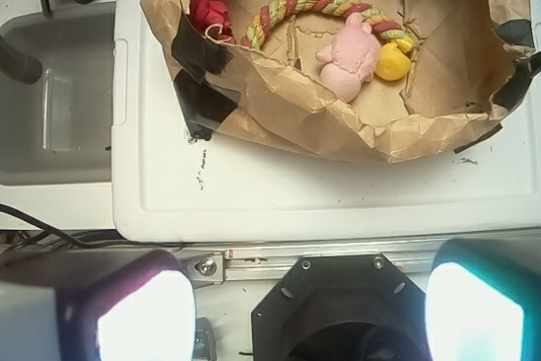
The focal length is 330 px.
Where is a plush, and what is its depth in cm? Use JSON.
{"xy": [348, 59], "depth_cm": 26.4}
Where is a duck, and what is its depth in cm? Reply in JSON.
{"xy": [392, 63], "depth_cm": 27.6}
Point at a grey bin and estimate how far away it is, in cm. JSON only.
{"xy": [50, 102], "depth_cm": 31.1}
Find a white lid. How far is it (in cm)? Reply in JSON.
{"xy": [336, 193], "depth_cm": 29.0}
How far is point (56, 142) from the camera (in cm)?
30.7
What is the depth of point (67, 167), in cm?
30.4
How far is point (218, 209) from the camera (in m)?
0.291
